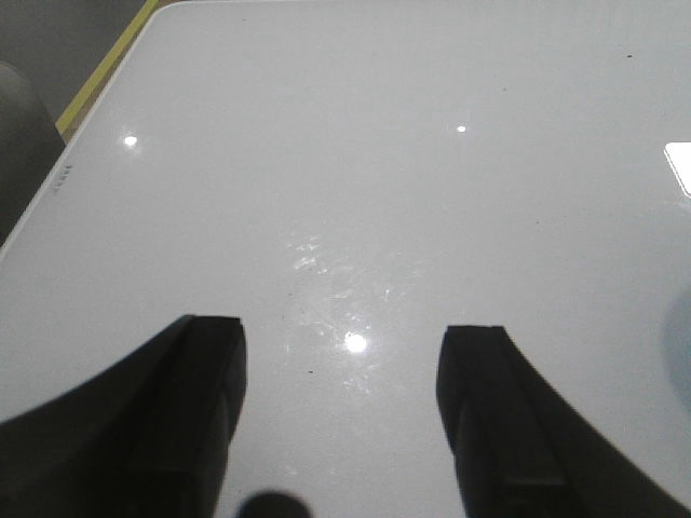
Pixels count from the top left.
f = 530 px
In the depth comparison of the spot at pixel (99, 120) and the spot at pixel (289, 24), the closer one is the spot at pixel (99, 120).
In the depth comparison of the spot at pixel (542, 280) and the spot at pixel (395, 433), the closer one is the spot at pixel (395, 433).
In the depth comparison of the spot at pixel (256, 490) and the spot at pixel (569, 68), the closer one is the spot at pixel (256, 490).
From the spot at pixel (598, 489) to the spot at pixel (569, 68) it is 63 centimeters.
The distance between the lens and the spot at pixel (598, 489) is 7 centimeters.
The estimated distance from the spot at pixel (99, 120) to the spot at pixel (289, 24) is 29 centimeters.
